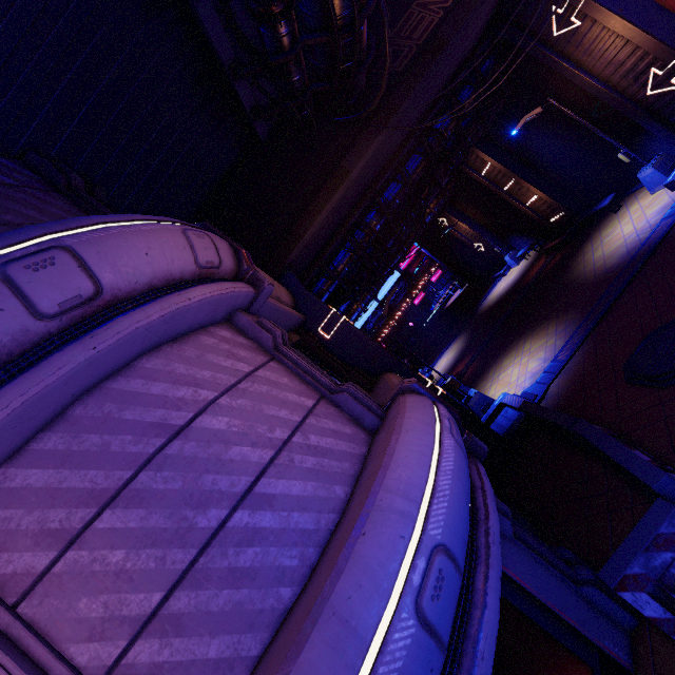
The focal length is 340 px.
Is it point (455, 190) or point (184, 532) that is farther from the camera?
point (455, 190)

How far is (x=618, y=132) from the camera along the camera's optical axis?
47.0 ft

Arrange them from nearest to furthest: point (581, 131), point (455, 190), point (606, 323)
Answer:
point (606, 323)
point (581, 131)
point (455, 190)

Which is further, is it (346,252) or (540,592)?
(346,252)

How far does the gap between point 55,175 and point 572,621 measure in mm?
10735

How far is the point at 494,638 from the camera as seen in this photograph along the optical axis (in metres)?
3.12

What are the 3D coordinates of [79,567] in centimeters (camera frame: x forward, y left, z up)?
(306, 234, -209)

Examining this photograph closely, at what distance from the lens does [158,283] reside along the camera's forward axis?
4.25 m

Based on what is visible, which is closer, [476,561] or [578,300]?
[476,561]

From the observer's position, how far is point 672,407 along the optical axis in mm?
6773

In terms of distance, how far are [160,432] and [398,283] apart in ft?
152

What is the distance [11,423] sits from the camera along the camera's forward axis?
2.96 meters

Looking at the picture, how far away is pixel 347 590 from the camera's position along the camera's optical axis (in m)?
2.75

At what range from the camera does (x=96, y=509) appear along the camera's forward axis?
10.6 feet

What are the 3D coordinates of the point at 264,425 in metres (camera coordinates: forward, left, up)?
(4.20, 0.91, -1.09)

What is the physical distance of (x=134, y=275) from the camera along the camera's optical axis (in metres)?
3.93

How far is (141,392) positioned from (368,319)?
44.9m

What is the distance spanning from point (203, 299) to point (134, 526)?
2.63 metres

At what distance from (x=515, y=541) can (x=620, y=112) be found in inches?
634

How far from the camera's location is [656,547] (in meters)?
4.68

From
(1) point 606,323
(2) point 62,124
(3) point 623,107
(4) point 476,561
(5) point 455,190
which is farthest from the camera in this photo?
(5) point 455,190

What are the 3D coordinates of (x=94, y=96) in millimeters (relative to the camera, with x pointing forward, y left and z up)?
(6512, 4690, 4650)

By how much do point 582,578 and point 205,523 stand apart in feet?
18.7
